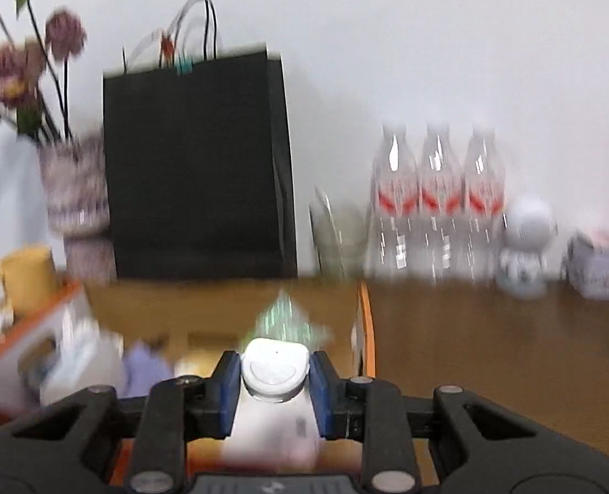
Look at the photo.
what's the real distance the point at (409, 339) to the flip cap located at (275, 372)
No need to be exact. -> It comes to 34 centimeters.
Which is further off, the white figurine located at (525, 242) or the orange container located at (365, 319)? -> My answer is the white figurine.
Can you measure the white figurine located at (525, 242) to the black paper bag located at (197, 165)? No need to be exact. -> About 46 centimeters, straight-line.
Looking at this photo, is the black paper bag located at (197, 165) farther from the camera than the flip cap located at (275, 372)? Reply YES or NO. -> YES
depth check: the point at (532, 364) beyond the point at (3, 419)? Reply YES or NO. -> YES
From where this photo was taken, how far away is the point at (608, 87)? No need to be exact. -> Approximately 48 centimeters.
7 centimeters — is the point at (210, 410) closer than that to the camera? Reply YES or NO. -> NO
